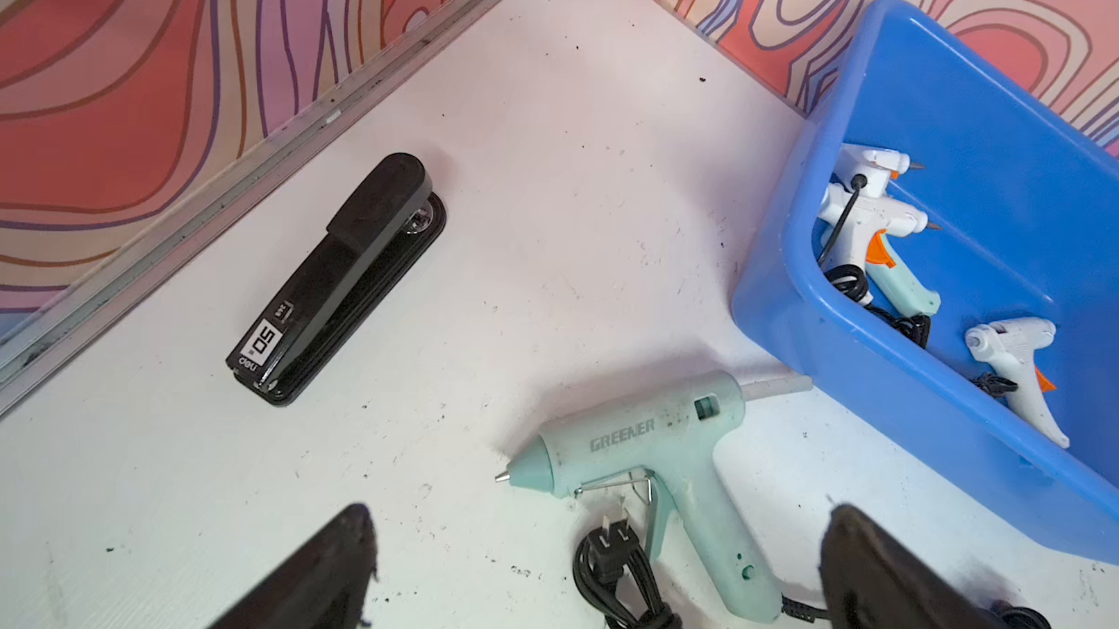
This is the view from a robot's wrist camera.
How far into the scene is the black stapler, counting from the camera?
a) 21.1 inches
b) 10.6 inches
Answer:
b
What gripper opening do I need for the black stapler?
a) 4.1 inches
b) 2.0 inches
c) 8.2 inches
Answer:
b
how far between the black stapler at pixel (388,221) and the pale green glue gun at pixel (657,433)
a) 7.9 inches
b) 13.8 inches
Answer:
a
